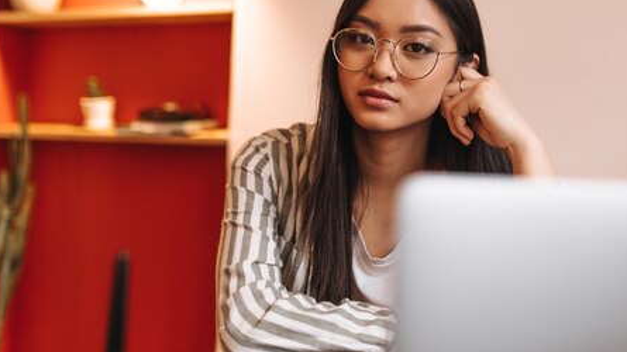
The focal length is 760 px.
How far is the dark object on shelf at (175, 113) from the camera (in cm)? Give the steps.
Endpoints: (138, 114), (212, 114)
Actual size ≈ 28.1 cm
Apparent size = 212 - 138 = 74 px
Distance = focal length · actual size / apparent size = 760 · 28.1 / 74 = 288.6 cm
